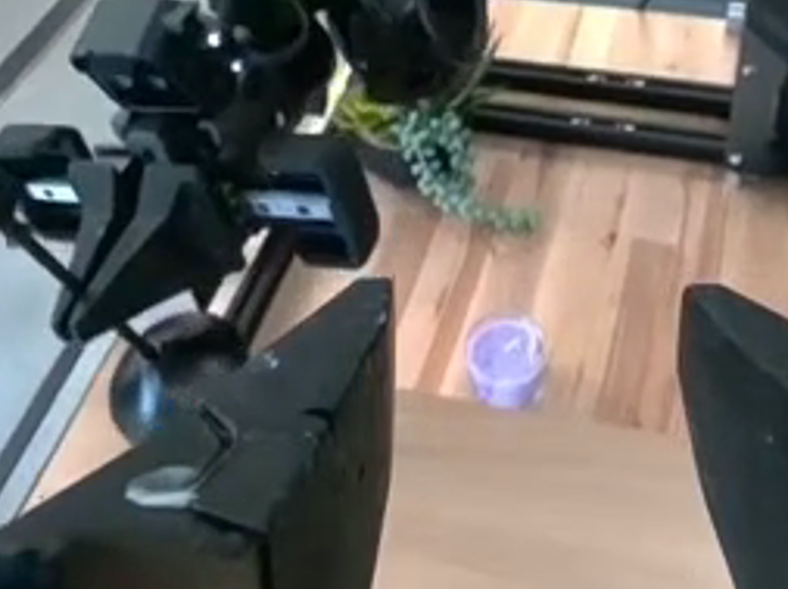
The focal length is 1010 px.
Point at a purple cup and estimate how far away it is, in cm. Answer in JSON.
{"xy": [509, 344], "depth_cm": 65.1}
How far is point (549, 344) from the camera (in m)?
0.69
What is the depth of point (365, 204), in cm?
43.0
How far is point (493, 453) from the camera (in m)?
0.47
